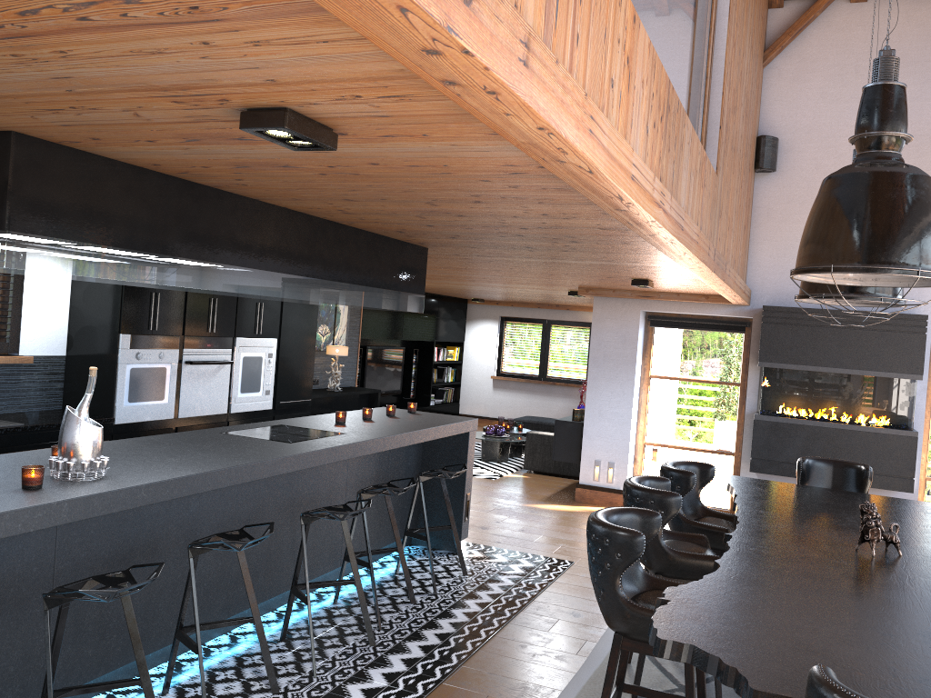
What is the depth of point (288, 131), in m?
2.24
